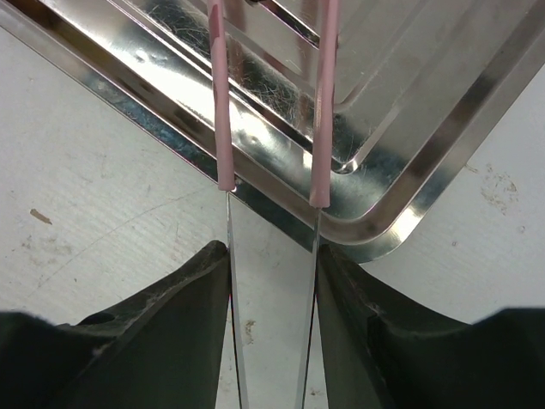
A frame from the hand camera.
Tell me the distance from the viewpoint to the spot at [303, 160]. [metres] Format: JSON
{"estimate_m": 0.196}
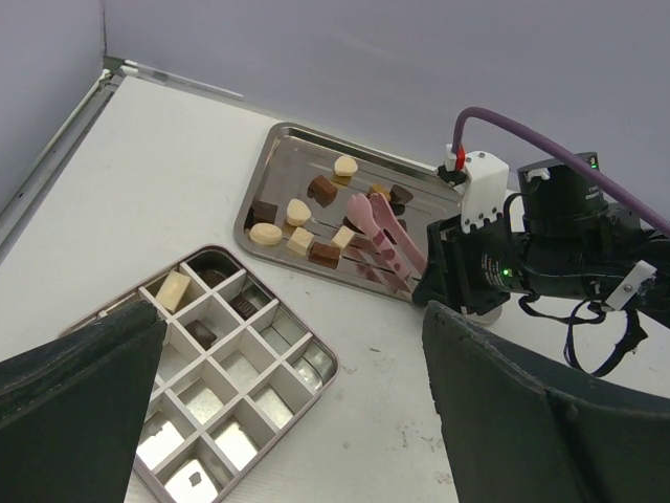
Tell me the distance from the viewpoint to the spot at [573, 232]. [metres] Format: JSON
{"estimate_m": 0.356}
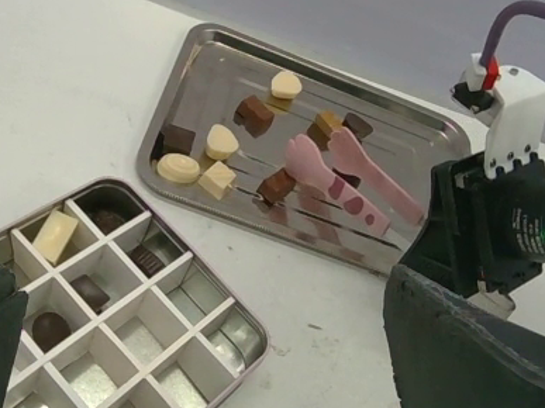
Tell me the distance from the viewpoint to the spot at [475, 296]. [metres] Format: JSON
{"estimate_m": 0.456}
